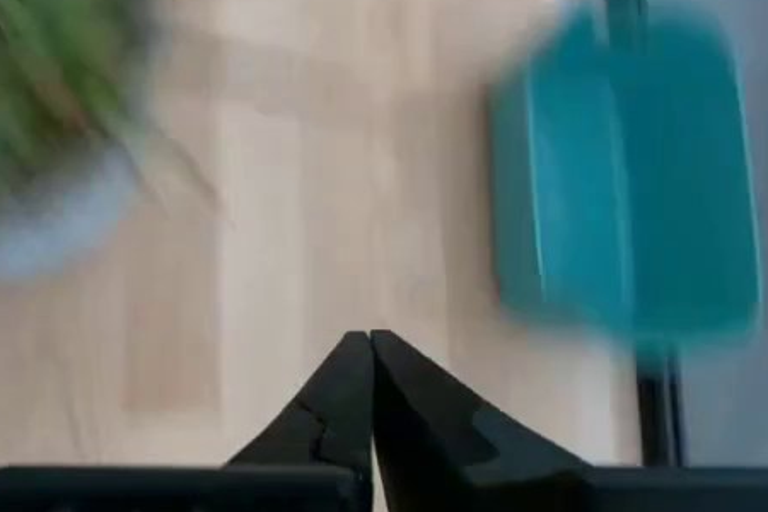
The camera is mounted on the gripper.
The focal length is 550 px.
**Question:** depth of the light blue cup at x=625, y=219
Answer in millimeters.
**Answer:** 389 millimeters

**Question:** Is the light blue cup left or right of the robot hand?
**Answer:** Right

